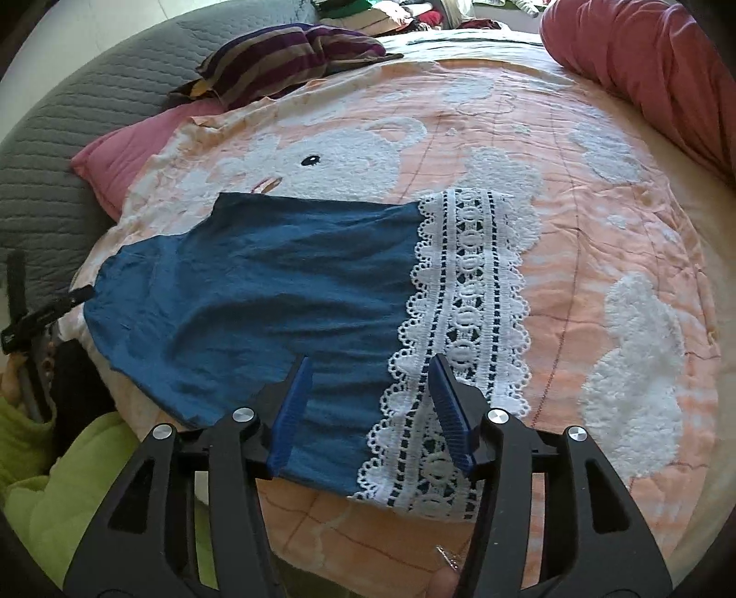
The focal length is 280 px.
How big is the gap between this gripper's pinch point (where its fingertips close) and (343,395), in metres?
0.024

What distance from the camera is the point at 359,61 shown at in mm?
641

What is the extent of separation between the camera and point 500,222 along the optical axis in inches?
6.64

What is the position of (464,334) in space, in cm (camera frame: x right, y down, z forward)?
(5.0, 2.1, 13.8)

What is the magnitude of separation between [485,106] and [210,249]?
0.417m

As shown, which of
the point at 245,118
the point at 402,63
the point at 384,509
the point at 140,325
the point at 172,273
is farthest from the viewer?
the point at 245,118

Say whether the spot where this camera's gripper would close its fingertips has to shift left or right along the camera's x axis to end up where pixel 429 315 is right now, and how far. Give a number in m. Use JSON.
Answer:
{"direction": "right", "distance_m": 0.033}

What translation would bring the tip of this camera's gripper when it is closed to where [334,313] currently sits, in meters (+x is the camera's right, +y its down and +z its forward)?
(-0.022, -0.024, 0.044)

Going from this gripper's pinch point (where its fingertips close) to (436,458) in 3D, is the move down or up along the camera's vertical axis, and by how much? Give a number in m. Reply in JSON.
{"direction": "down", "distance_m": 0.035}

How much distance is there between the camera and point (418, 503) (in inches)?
3.74

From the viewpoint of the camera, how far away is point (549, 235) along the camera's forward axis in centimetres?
17.4

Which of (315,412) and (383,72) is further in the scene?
(383,72)

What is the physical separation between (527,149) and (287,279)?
0.922ft

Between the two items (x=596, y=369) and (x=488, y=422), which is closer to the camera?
(x=488, y=422)

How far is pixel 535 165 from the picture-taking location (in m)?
0.227

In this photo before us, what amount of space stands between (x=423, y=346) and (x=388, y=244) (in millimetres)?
78

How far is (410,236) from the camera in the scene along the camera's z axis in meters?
0.187

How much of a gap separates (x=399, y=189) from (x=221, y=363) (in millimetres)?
218

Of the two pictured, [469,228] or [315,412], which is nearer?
[315,412]

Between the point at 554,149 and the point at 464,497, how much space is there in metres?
0.332

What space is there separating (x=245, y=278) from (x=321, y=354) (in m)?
0.107

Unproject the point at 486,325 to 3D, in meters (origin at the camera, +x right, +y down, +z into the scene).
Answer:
(0.061, 0.017, 0.136)

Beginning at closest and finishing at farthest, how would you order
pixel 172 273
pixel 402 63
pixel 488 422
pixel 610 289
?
pixel 488 422 < pixel 610 289 < pixel 172 273 < pixel 402 63

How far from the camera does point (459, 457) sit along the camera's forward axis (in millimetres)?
70

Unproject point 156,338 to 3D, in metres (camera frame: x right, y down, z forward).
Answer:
(-0.205, 0.044, 0.215)

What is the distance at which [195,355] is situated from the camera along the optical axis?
0.188 m

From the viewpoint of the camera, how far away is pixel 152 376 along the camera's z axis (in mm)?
187
